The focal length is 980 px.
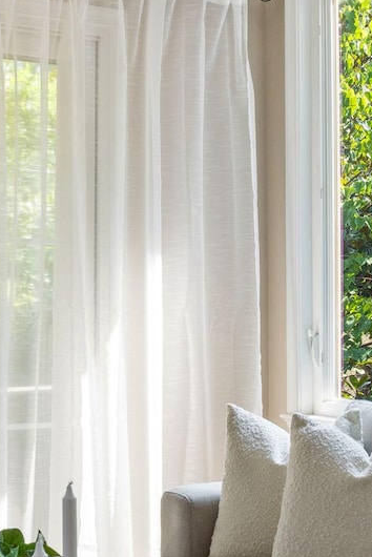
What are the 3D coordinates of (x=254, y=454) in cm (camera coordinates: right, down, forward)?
(20, 50, 279)

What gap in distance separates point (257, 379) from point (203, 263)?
0.49 m

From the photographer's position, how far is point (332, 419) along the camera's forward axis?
360 centimetres

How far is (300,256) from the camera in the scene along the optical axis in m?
3.79

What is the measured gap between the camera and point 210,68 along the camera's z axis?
3.78 meters

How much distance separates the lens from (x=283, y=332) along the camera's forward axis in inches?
153

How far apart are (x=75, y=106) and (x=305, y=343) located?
48.9 inches

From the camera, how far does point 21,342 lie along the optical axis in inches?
133

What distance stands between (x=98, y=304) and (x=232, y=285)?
552 mm

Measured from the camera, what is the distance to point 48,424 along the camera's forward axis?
134 inches

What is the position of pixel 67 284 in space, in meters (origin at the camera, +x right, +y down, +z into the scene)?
(-0.42, 0.02, 3.45)

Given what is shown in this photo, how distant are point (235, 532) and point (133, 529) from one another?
0.90 metres

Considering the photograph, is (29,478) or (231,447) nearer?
(231,447)

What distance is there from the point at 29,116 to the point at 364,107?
1200 millimetres

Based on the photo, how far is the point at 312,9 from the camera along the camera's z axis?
3.86 meters

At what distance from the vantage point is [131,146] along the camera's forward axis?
362 centimetres

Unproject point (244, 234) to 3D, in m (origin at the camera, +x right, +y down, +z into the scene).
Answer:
(0.22, -0.17, 3.79)

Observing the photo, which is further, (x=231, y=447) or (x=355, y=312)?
(x=355, y=312)

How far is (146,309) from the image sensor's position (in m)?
3.58

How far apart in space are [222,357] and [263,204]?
682 mm

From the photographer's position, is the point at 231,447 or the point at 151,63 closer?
the point at 231,447
